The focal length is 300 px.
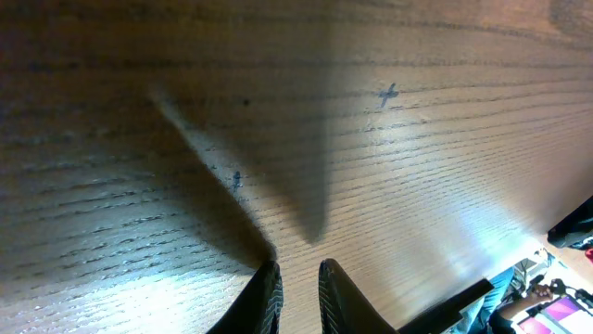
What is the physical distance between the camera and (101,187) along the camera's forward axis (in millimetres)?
49

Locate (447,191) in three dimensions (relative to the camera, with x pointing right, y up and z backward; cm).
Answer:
(6.7, -1.1, -13.6)

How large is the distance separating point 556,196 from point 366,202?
309mm

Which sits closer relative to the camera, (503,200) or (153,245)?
(153,245)

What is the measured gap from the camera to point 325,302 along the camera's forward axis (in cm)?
7.9

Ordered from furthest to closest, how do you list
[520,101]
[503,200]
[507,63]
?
[503,200] → [520,101] → [507,63]

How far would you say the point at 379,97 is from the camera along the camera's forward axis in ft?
0.224

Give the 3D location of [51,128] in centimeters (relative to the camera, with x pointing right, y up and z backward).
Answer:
(-3.3, 0.5, -3.9)

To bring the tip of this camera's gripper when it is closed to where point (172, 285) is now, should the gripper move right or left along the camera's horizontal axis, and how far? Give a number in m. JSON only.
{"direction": "left", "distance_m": 0.033}

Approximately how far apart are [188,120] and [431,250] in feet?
0.624

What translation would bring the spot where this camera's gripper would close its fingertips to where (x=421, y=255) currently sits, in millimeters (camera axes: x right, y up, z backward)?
(79, -23, -98)

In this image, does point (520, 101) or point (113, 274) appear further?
point (520, 101)

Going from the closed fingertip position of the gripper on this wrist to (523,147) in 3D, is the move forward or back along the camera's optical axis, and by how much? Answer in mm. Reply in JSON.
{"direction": "forward", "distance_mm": 52}

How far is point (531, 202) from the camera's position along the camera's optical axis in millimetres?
260

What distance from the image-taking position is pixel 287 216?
0.274 ft

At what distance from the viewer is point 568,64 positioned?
0.109 metres

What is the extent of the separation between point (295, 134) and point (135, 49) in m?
0.032

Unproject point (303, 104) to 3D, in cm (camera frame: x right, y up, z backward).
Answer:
(0.1, 1.2, -5.8)

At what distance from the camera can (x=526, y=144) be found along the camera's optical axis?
0.485 ft

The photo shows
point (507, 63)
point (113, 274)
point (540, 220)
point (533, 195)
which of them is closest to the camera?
point (113, 274)

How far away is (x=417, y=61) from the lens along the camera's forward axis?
0.067 meters

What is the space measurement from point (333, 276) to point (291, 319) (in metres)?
0.087

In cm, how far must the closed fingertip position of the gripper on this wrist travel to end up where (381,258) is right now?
7.4

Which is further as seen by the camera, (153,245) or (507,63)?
(507,63)

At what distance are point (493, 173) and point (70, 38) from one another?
0.571 feet

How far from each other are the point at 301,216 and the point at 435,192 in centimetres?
7.1

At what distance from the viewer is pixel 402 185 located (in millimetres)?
108
